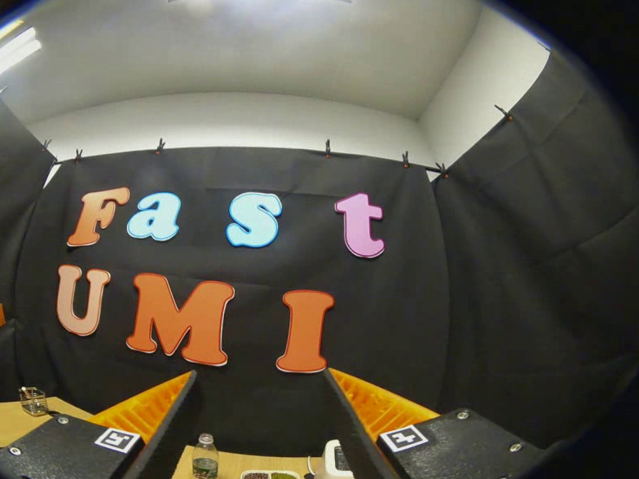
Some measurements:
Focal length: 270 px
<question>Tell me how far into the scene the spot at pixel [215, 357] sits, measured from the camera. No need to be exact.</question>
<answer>697 mm</answer>
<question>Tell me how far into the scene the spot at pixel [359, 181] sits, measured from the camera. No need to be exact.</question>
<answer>1081 mm</answer>
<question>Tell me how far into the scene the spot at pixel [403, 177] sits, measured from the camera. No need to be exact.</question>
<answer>1133 mm</answer>
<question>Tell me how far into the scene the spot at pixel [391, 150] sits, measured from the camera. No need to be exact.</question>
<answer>2051 mm</answer>
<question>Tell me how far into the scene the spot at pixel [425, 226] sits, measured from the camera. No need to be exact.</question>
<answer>1021 mm</answer>
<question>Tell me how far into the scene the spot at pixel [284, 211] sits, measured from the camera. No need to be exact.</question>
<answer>960 mm</answer>
